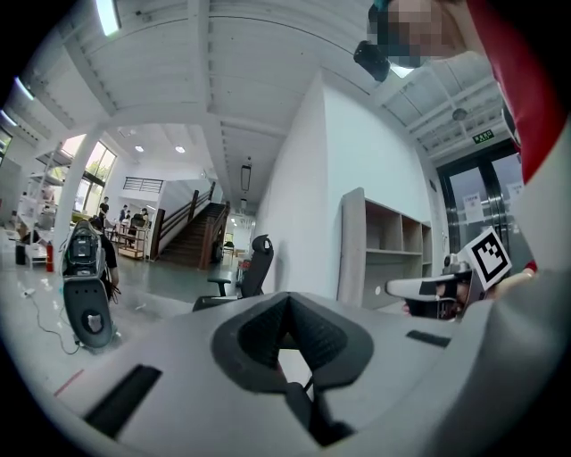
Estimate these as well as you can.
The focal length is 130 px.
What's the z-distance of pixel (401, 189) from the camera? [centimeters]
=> 83
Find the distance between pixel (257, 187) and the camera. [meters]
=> 3.69
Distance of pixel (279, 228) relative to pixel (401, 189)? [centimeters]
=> 116
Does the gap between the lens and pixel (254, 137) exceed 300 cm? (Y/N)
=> N
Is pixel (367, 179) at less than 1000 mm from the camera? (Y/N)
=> Y
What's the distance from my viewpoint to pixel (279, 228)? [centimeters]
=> 140
